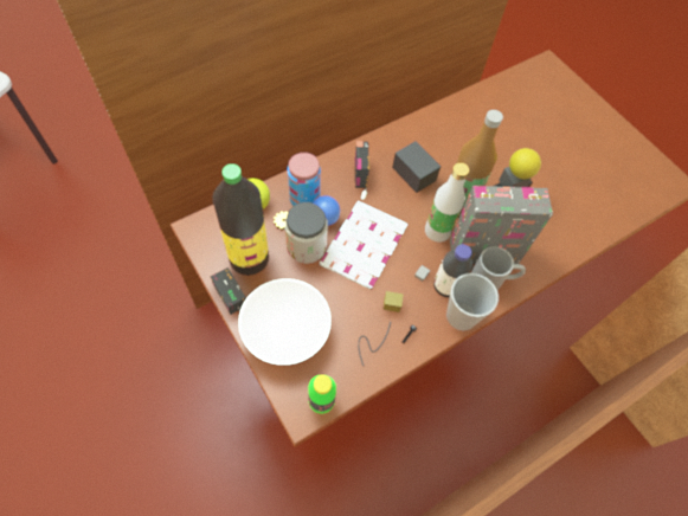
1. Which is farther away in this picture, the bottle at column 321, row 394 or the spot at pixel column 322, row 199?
the spot at pixel column 322, row 199
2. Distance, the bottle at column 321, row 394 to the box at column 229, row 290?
approximately 1.0 ft
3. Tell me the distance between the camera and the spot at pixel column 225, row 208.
approximately 3.3 ft
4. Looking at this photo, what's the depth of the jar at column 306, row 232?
approximately 3.7 ft
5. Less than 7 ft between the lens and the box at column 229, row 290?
yep
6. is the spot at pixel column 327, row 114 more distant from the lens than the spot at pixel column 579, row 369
nope
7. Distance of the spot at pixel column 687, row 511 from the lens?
approximately 6.1 ft
